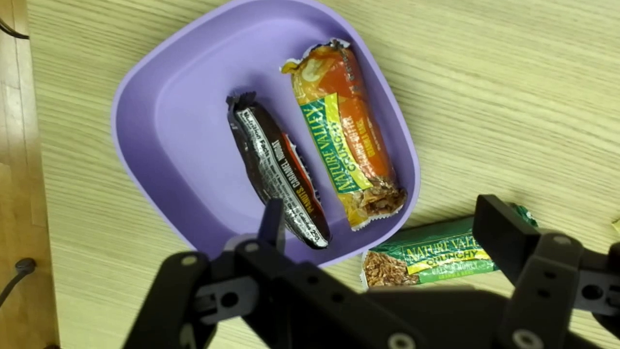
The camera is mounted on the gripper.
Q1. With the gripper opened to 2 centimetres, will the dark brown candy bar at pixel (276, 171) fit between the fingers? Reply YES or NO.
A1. NO.

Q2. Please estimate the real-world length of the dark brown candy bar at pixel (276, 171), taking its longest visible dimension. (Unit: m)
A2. 0.117

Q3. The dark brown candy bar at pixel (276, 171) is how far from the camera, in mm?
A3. 234

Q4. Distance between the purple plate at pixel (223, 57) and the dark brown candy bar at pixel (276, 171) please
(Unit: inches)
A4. 3.2

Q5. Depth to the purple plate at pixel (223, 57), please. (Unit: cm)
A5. 23.1

